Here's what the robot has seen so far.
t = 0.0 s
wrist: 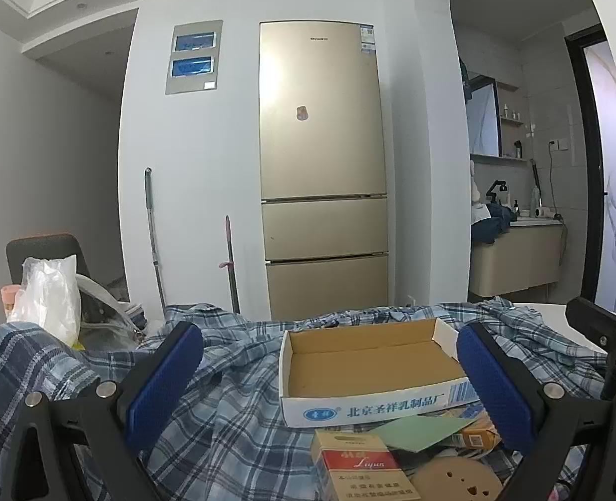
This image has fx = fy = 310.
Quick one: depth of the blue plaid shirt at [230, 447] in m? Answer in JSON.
{"estimate_m": 0.23}

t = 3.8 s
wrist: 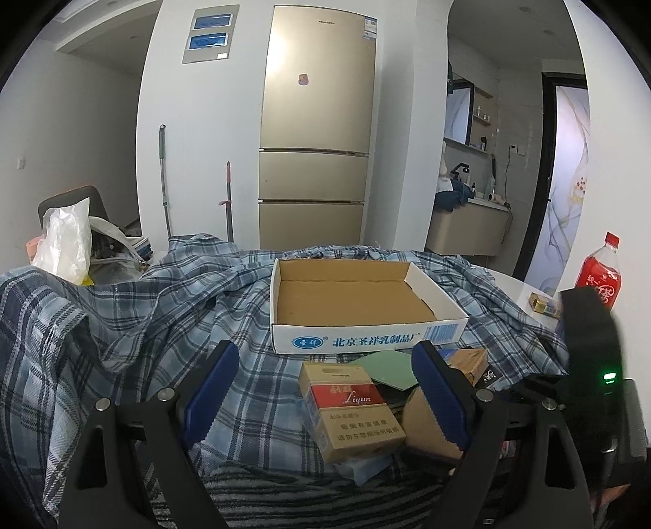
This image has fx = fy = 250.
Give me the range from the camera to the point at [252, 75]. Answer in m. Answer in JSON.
{"estimate_m": 1.17}

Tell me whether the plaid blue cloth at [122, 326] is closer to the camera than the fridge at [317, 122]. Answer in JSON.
{"estimate": true}

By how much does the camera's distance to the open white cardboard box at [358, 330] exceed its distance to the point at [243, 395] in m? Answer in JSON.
{"estimate_m": 0.05}

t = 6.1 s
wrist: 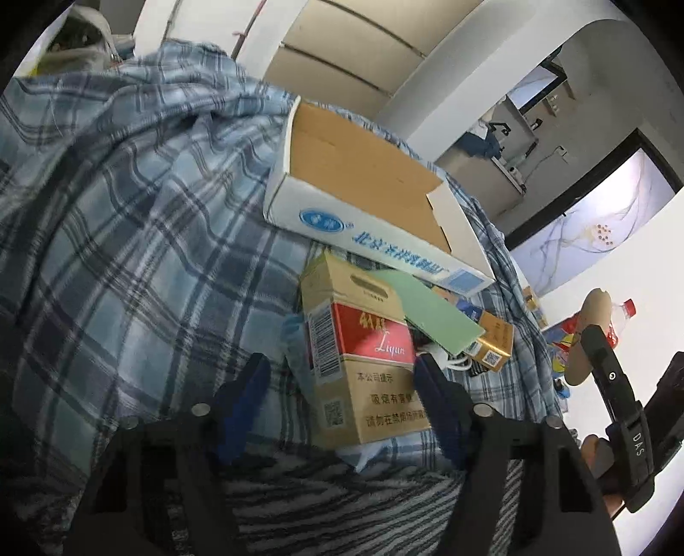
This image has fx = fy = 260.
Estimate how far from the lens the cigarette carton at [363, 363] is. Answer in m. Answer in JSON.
{"estimate_m": 0.10}

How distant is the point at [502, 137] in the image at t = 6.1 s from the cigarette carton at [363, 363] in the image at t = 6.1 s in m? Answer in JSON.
{"estimate_m": 2.08}

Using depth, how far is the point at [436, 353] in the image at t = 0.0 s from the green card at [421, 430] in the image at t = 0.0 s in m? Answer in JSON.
{"estimate_m": 0.19}

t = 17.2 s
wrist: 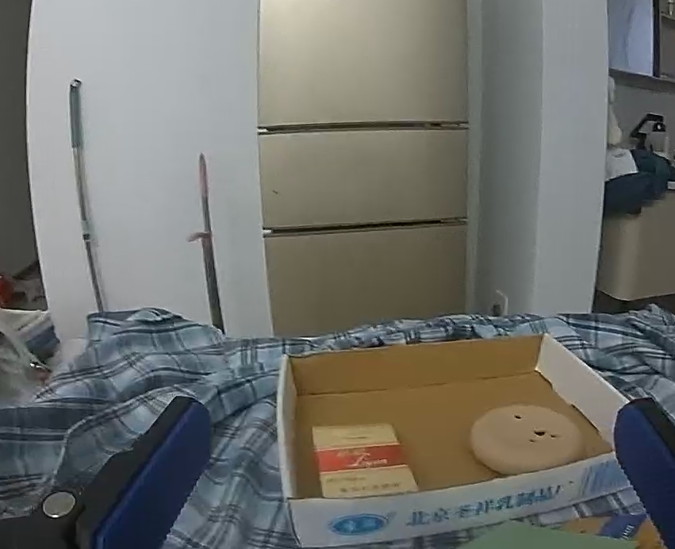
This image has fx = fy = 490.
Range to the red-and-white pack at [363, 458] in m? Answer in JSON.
{"estimate_m": 0.29}

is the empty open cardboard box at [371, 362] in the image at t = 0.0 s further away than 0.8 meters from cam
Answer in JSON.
{"estimate": false}

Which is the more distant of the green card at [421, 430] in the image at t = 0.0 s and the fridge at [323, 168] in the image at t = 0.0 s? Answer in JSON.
{"estimate": "fridge"}

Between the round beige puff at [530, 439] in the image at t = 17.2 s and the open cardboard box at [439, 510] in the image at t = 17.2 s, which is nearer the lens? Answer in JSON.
{"estimate": "open cardboard box"}

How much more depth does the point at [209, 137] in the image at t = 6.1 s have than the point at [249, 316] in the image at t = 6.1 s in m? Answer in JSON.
{"estimate_m": 0.03}

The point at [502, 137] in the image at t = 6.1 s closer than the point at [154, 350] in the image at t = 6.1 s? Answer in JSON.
{"estimate": false}

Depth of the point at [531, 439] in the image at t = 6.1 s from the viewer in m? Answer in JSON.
{"estimate_m": 0.06}

